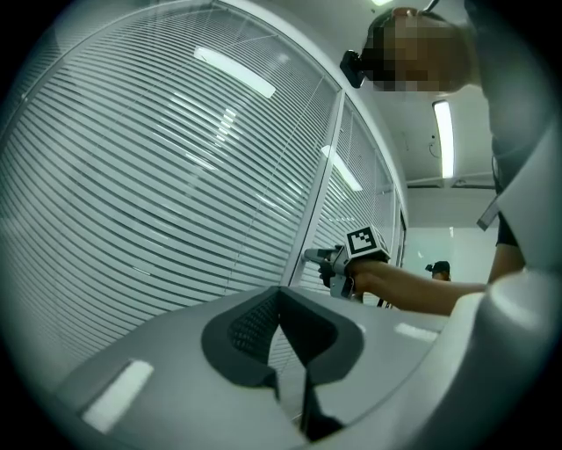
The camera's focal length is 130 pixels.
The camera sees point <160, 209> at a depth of 0.207 meters.
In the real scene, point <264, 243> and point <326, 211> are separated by 0.288 meters, point to point.
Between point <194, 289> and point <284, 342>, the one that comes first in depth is point <194, 289>.
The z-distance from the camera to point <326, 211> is 0.502 meters.
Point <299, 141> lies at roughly 0.431 meters from the camera.
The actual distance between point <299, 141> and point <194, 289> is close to 0.540 meters.
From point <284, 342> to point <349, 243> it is 0.397 meters.
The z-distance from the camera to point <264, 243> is 0.344 meters.
